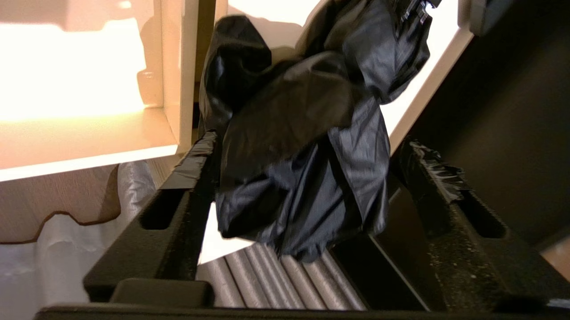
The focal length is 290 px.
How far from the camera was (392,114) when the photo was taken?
37.1cm

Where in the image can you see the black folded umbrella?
(303, 134)

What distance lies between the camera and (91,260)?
0.74m

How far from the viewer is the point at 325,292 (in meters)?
0.70

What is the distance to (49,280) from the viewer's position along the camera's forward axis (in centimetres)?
68.5

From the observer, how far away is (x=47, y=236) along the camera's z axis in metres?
0.72

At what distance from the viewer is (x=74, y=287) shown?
69.8 centimetres

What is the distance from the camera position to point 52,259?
0.71 m

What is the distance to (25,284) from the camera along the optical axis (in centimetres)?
67.5
